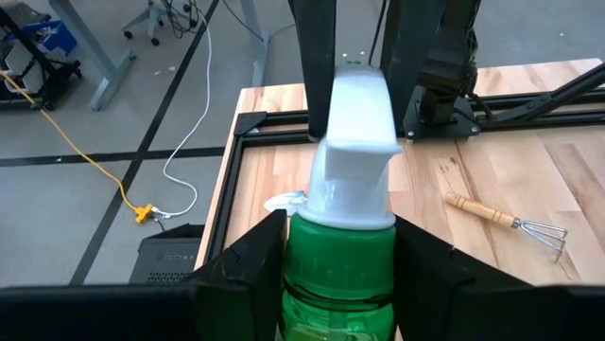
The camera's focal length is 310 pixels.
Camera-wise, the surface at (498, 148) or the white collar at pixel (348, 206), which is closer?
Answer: the white collar at pixel (348, 206)
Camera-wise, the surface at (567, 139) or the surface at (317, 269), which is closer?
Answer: the surface at (317, 269)
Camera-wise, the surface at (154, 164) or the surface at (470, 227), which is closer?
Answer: the surface at (470, 227)
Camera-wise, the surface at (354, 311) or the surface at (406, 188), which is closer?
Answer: the surface at (354, 311)
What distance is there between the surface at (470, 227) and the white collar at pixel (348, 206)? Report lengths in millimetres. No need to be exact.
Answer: 433 mm
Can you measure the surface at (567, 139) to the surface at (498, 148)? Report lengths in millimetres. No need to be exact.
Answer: 114 mm
